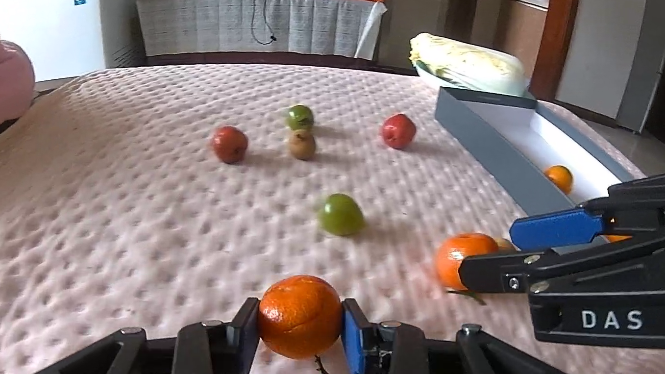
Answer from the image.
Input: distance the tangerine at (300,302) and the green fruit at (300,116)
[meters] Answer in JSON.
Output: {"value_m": 0.25}
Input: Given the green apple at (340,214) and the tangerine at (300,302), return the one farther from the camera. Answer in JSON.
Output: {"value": "green apple"}
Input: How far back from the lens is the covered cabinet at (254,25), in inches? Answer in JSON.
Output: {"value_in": 63}
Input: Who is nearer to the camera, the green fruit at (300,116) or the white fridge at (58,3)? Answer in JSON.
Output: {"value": "green fruit"}
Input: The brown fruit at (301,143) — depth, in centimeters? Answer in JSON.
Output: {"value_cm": 31}
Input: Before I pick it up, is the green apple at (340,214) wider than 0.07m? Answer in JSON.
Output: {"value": false}
